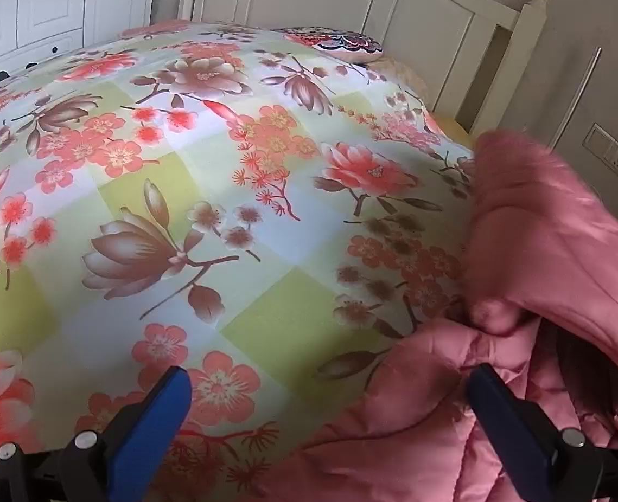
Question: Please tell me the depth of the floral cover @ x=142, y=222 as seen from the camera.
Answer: approx. 170 millimeters

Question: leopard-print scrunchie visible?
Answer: no

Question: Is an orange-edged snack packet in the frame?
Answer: no

